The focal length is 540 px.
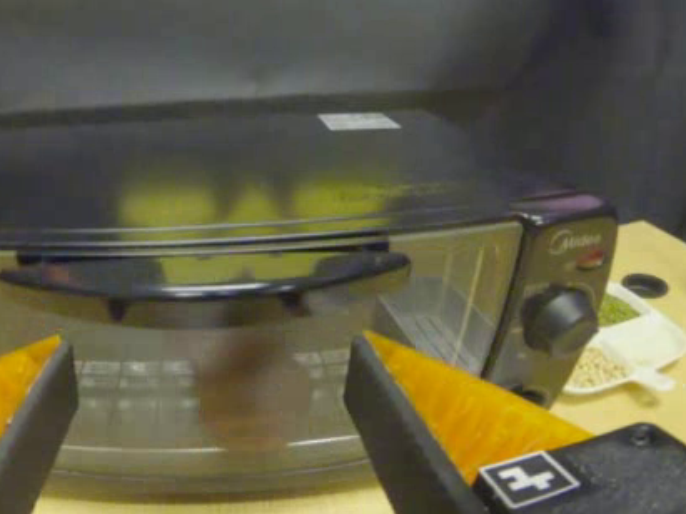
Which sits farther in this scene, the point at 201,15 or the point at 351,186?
the point at 201,15

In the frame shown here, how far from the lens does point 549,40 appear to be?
0.60m

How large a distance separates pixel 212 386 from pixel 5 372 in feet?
0.35

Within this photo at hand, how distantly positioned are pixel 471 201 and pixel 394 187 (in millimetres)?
36

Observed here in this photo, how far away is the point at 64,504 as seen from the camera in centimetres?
25.2

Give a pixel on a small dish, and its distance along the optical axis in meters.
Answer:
[630,347], 0.390 meters

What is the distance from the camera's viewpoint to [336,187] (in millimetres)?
235

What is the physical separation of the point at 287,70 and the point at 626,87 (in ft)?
1.71

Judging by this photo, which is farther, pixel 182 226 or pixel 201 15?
pixel 201 15

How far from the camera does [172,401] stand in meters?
0.21

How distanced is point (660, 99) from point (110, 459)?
87.8cm

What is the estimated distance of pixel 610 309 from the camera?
441 millimetres

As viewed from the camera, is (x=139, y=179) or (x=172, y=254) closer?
(x=172, y=254)

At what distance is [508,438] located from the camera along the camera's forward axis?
10.4 centimetres

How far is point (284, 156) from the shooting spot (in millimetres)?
280

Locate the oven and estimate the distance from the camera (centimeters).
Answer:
(227,314), 15.9 centimeters

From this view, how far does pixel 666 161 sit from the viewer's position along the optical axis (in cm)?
78.2

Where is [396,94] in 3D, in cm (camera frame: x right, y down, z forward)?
(6.4, -20.1, 56.9)

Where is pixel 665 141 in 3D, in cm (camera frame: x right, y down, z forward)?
(55.4, -17.3, 76.2)
